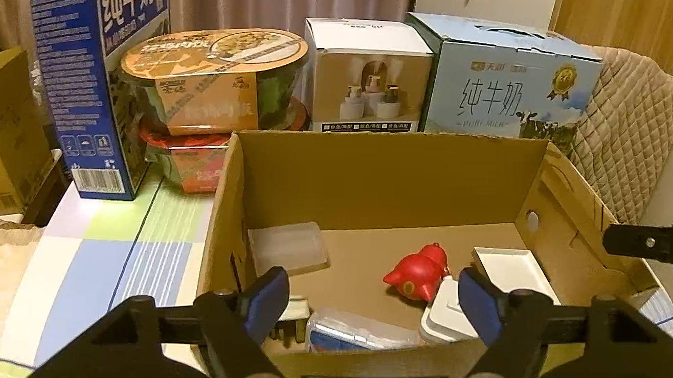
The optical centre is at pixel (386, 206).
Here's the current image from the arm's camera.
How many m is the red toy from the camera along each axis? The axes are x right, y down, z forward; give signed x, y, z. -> (0.041, 0.084, 0.338)
